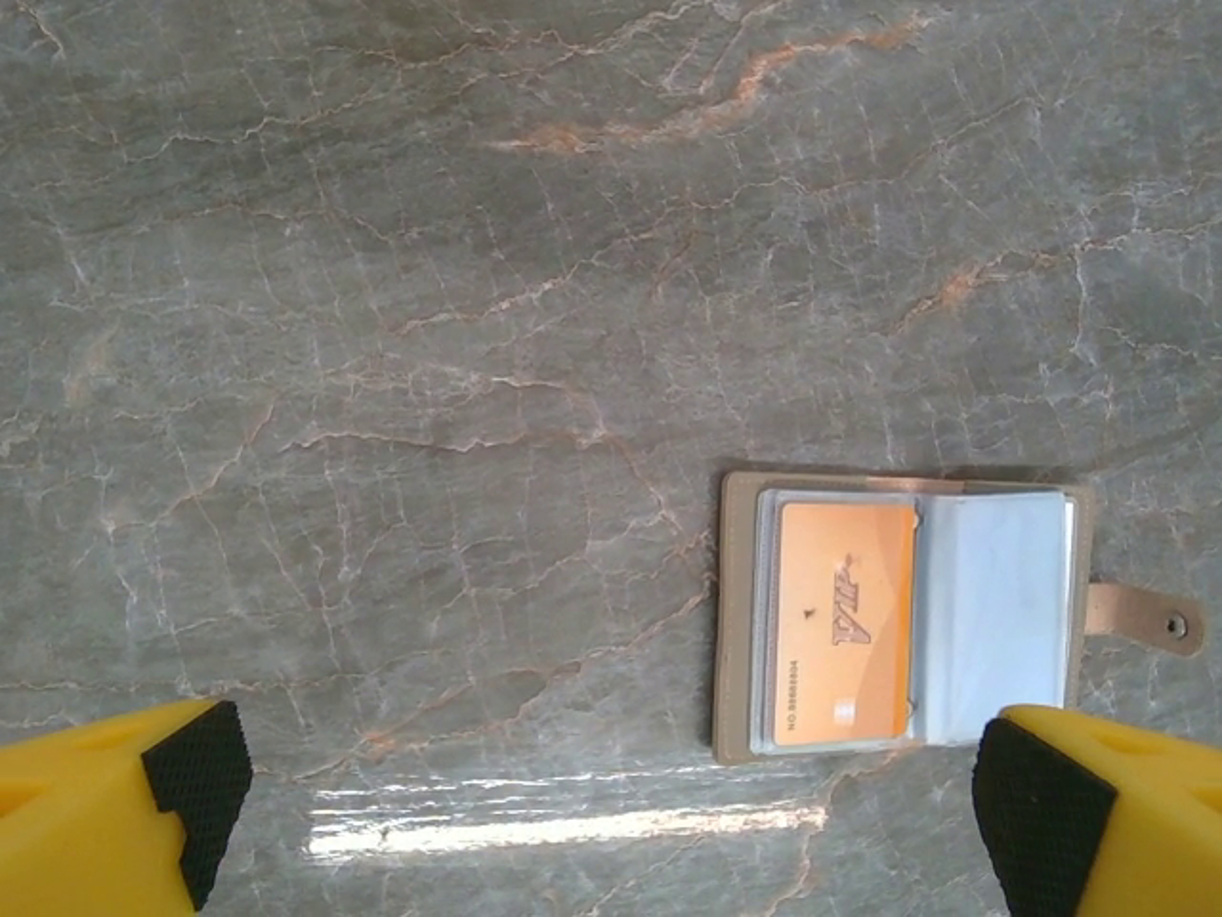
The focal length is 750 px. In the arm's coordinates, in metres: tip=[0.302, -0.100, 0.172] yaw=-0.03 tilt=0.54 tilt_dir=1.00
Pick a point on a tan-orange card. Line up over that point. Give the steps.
Tan-orange card: at (846, 553)
Spot straight below the gripper: (474, 568)
Error right in the image ≈ 0.131 m
Error up in the image ≈ 0.000 m
Image right, in the arm's axes = (cos(yaw), sin(yaw)) = (cos(-0.03), sin(-0.03)) = (1.000, -0.030)
Image up, in the arm's axes = (-sin(yaw), cos(yaw)) = (0.030, 1.000)
Move = error right × image right + error up × image up = 0.131 × (1.000, -0.030) + 0.000 × (0.030, 1.000) = (0.131, -0.004) m
Goal = tip + move = (0.302, -0.100) + (0.131, -0.004) = (0.433, -0.104) m
Distance to move = √(0.131² + (-0.004)²) = 0.131 m
Lined up before moving (within 0.02 m)? 0.131 ≥ 0.02, so no
